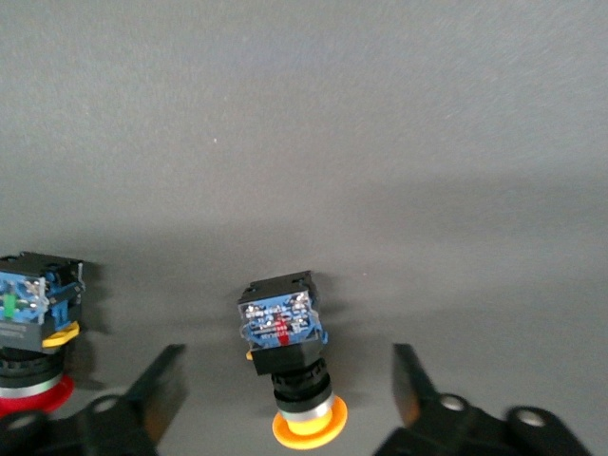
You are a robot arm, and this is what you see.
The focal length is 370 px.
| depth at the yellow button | 0.17 m. |
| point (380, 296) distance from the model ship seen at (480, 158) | Not found. |
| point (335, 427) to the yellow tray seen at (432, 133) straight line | Yellow tray not visible. |
